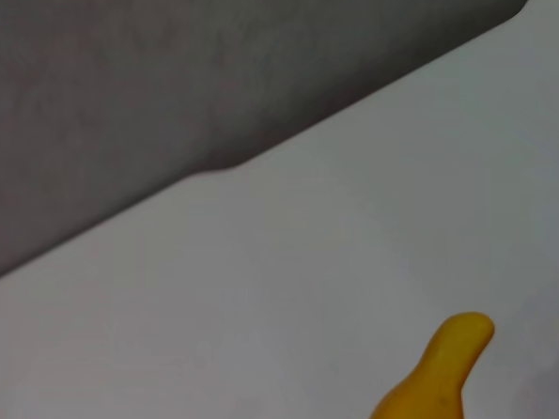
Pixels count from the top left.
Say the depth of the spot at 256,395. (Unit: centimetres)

37.1 centimetres

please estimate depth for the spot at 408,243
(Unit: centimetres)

41.2 centimetres

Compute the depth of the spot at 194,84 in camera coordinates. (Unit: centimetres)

49.6 centimetres

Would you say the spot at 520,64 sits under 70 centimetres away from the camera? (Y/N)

Y

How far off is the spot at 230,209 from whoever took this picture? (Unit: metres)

0.501 metres

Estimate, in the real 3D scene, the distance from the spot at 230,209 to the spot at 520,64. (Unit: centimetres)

28.1 centimetres

